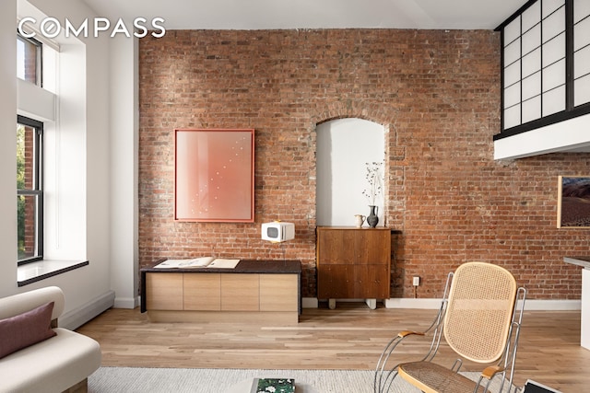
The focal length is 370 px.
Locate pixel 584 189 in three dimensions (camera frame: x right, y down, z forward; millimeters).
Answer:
(4197, -107, 5332)

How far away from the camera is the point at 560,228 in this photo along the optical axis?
5.36 m

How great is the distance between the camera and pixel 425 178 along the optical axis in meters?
5.41

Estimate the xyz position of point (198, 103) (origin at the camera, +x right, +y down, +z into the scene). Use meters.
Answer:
(-1.42, -1.37, 5.43)

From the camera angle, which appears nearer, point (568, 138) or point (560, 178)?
point (568, 138)

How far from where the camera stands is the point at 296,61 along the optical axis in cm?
540

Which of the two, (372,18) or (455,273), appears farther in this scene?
(372,18)

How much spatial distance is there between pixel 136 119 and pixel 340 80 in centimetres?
305

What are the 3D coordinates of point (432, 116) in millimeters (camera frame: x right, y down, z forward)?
(2021, -1176, 5402)

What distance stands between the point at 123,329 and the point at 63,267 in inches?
40.9

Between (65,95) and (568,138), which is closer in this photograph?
(568,138)

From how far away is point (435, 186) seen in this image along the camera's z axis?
213 inches

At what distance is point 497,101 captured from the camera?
5.40 metres

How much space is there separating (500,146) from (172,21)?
496 centimetres

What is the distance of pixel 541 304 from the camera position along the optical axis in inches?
211

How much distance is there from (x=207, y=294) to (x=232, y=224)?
113cm

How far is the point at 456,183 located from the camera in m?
5.40

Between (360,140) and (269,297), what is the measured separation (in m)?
2.69

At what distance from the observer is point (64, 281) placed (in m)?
4.31

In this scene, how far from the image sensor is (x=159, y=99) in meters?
5.45

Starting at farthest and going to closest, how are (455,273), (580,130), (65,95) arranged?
(65,95) > (580,130) > (455,273)

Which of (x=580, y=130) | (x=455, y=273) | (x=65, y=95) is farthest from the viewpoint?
(x=65, y=95)

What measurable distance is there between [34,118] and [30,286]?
2.05m
